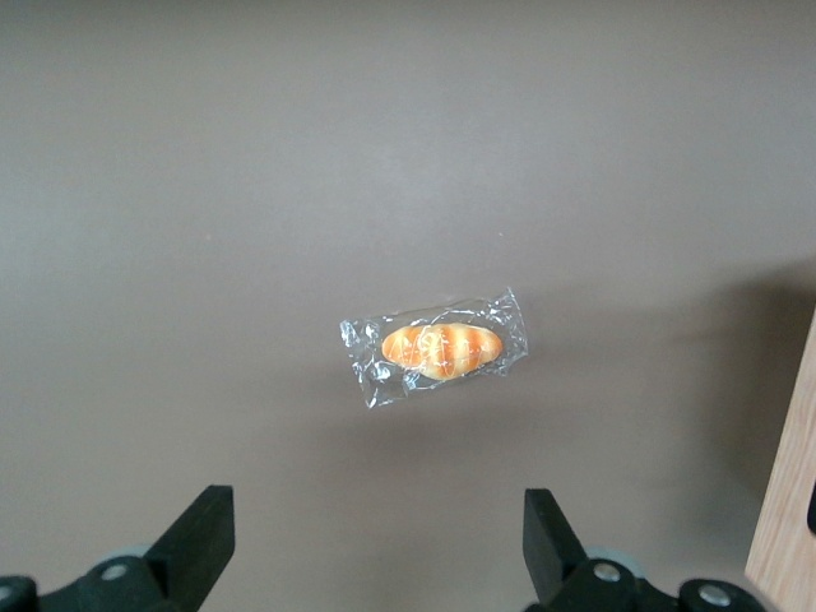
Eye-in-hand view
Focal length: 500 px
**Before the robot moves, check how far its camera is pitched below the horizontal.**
83 deg

